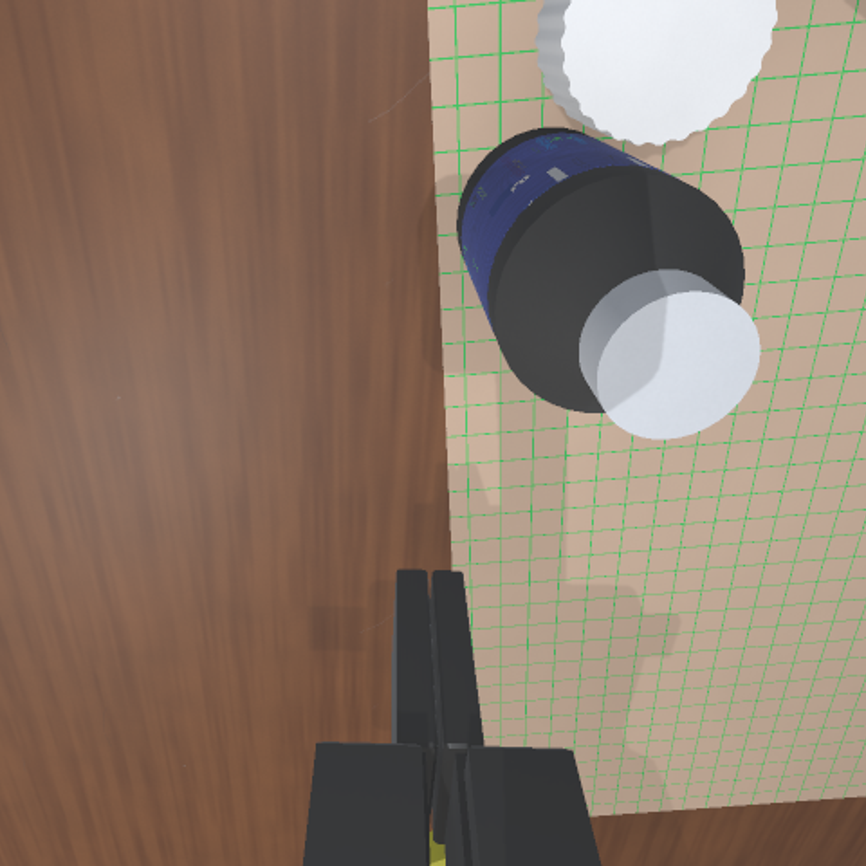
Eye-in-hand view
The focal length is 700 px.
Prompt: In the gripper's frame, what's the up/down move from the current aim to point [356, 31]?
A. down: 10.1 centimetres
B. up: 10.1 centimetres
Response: B

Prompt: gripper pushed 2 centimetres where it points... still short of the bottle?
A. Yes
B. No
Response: A

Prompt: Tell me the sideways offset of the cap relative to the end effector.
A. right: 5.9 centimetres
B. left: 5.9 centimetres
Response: A

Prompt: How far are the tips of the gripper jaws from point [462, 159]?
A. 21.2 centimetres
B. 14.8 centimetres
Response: B

